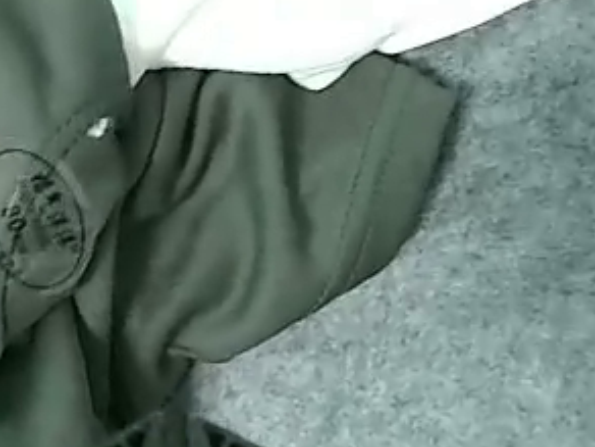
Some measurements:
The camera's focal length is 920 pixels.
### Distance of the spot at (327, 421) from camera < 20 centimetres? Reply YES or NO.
NO

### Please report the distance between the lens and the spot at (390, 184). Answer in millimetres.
227 millimetres

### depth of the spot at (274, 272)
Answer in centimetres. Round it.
23 centimetres

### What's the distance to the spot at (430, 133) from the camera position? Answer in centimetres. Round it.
23 centimetres

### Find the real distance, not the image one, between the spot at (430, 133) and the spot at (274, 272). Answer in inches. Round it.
2 inches

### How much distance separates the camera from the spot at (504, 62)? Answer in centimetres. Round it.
24 centimetres

